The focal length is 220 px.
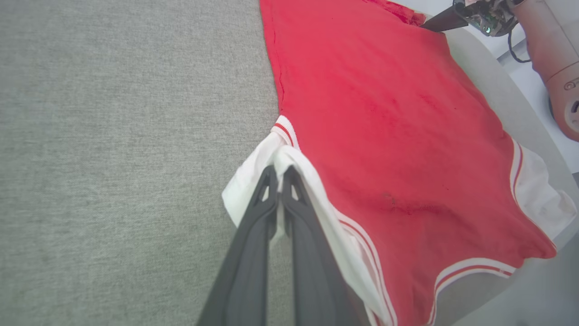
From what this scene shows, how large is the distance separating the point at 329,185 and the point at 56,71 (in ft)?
0.70

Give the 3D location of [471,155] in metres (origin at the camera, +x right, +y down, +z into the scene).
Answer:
(0.217, -0.001, 0.253)

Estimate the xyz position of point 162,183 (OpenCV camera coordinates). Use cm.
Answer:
(-8.2, 1.8, 14.3)

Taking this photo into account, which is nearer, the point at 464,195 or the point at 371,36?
the point at 464,195

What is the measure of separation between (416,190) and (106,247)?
0.787ft

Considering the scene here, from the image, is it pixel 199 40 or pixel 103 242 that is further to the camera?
pixel 199 40

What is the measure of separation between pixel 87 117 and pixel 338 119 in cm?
19.2

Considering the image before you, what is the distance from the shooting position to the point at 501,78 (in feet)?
1.43

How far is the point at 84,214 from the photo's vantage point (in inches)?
4.88

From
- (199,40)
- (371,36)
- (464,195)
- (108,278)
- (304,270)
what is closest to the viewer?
(304,270)

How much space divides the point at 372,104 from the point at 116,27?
24.1cm

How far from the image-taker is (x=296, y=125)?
190mm

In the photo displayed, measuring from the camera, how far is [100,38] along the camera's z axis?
16.6cm

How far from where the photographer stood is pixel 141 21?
7.27 inches

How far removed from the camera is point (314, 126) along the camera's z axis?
0.20 metres

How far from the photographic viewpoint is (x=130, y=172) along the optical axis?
13.9 cm

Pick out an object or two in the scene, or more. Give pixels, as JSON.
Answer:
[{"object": "black cable", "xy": [510, 47]}]

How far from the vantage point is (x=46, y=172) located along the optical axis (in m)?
0.12
